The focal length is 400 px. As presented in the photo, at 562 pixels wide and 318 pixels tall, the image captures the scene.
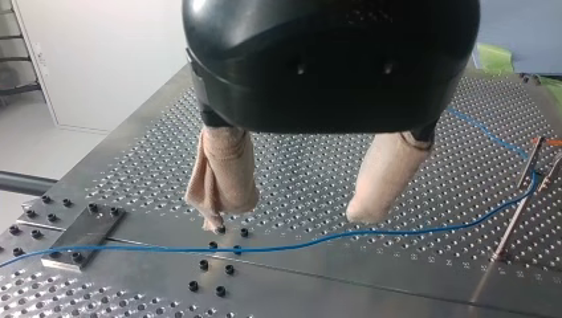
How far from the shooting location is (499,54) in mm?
1001

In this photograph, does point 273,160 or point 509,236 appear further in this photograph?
point 273,160

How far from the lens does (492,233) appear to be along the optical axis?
1.711ft

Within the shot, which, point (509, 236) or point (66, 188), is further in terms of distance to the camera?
point (66, 188)

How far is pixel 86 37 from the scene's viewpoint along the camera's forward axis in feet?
5.379

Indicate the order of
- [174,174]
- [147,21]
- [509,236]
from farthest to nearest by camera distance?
[147,21] → [174,174] → [509,236]

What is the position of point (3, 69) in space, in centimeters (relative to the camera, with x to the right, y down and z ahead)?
(-144.7, -52.3, 206.1)

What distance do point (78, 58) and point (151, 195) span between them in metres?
1.434

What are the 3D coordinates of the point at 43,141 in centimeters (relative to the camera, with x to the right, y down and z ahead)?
(-111.2, -14.0, 185.5)

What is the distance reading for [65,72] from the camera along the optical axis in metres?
1.760

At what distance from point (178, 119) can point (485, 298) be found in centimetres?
55.4

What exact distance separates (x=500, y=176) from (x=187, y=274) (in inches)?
19.05

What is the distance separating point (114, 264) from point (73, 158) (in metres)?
1.490

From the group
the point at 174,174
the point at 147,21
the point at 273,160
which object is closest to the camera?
the point at 174,174

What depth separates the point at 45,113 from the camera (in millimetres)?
2060

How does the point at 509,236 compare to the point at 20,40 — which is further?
the point at 20,40

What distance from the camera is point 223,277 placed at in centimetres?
44.6

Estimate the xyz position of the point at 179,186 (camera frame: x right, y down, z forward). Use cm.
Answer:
(-15.1, 2.1, 57.4)

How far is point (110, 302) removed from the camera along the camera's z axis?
16.35 inches

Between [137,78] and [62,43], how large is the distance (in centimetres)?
32.8

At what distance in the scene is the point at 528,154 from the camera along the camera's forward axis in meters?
0.676

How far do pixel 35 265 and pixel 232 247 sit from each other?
218mm

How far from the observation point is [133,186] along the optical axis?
57.0cm
